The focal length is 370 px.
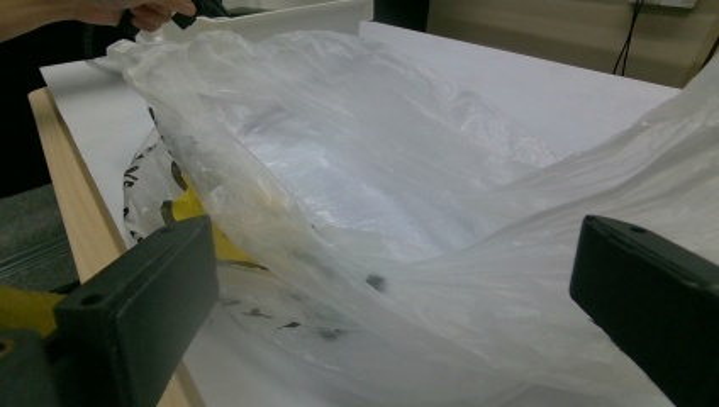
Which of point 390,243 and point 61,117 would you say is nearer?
point 390,243

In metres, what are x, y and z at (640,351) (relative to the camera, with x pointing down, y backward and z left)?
(0.029, -0.071, -0.055)

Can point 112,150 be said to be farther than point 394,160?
Yes

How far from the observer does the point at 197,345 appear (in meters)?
0.170

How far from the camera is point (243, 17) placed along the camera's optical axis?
0.332 meters

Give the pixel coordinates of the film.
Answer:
(356,185)

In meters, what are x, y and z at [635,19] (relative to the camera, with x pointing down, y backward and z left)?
(-0.601, -1.197, -0.904)

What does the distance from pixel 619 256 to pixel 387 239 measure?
141 mm

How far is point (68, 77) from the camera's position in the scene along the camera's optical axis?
0.468 metres

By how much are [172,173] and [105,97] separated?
0.276m

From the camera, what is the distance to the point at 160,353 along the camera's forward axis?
0.065 m

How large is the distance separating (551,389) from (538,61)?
428mm

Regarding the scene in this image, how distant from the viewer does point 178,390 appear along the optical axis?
0.508 feet

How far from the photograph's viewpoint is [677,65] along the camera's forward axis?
117.3 centimetres

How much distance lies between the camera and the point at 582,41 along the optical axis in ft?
4.387

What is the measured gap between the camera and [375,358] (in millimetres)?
159

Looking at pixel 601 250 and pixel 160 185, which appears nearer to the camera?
pixel 601 250

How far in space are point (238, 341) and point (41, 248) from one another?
1457 millimetres
